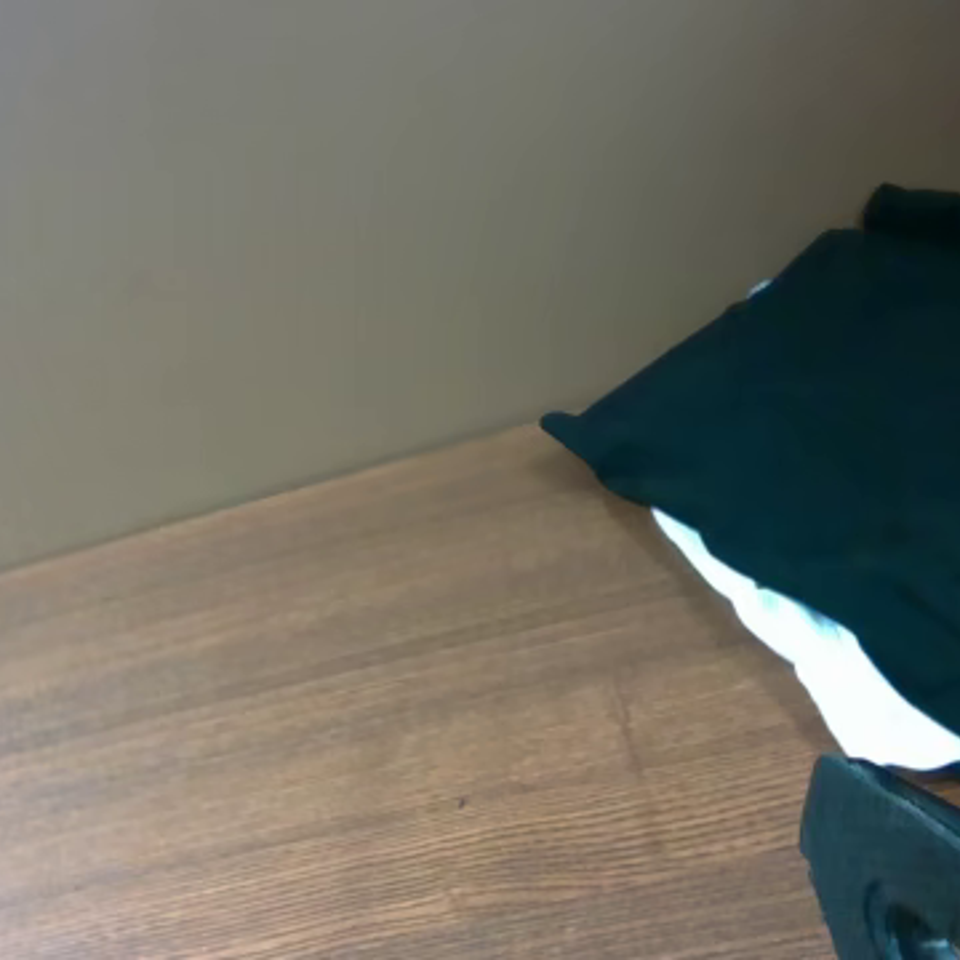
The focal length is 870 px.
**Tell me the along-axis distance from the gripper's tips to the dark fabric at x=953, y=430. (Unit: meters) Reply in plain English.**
0.291 m ahead.

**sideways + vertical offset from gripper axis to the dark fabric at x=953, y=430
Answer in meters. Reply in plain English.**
Move the gripper 0.244 m to the right and 0.071 m down.

